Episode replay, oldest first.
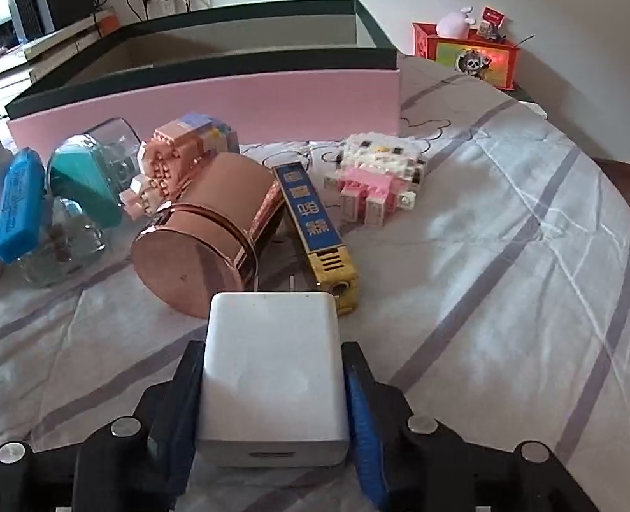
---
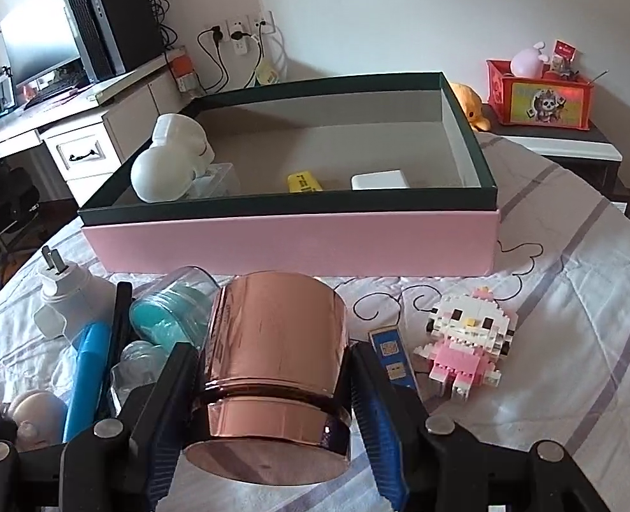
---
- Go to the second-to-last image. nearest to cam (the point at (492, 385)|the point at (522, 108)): the point at (492, 385)
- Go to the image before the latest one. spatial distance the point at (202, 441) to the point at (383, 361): 6 centimetres
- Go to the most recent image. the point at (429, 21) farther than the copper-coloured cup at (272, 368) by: 98 centimetres
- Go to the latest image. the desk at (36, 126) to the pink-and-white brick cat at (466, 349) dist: 132 centimetres
